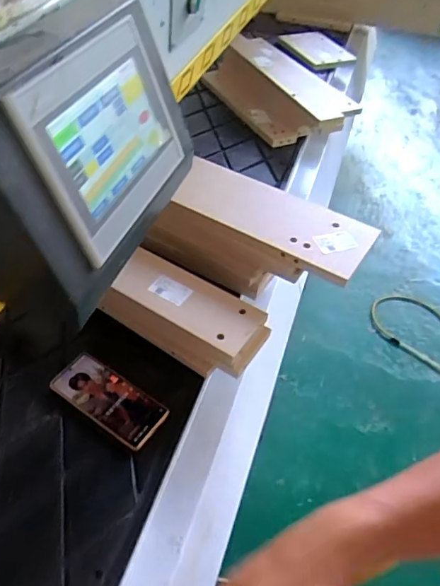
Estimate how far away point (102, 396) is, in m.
0.68
